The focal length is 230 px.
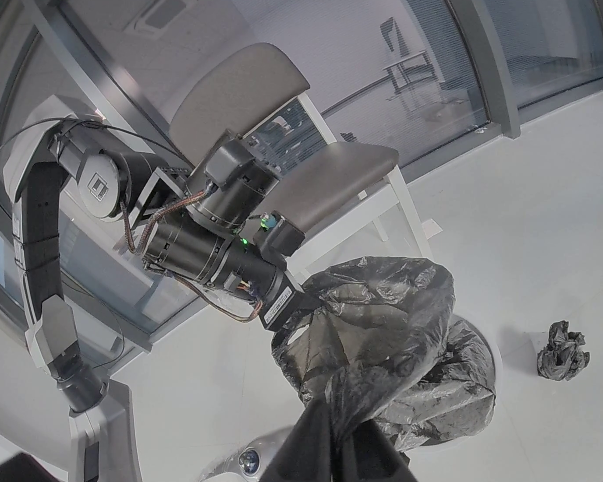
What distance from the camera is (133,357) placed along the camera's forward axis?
1806 millimetres

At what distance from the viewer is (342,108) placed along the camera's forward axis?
3.223ft

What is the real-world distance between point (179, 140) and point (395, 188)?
588mm

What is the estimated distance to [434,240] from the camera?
2.346ft

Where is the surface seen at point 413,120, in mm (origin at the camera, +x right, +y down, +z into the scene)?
(530, -612, 984)

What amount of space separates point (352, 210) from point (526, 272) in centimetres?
52.0

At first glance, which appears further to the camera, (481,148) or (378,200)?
(481,148)

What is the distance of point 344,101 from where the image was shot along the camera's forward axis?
0.965m

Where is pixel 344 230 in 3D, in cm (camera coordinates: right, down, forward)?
(7.6, -2.1, 40.6)

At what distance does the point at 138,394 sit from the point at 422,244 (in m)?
2.042

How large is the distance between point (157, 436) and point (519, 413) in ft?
5.039

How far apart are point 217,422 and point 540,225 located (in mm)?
1359

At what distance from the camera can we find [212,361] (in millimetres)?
1009

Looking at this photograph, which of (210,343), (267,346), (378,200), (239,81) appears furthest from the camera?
(210,343)

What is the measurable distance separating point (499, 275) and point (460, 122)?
912 millimetres

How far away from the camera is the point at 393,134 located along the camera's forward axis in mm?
1030

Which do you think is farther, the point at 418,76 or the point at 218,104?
the point at 418,76

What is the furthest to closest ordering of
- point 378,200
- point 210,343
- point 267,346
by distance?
point 210,343 > point 267,346 > point 378,200

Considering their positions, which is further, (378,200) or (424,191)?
(424,191)

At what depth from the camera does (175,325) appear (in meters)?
1.584

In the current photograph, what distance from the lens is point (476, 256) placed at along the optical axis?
1.862 feet

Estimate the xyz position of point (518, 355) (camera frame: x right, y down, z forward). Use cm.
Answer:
(47.2, 23.8, 31.8)

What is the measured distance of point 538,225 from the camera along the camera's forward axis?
0.476 metres
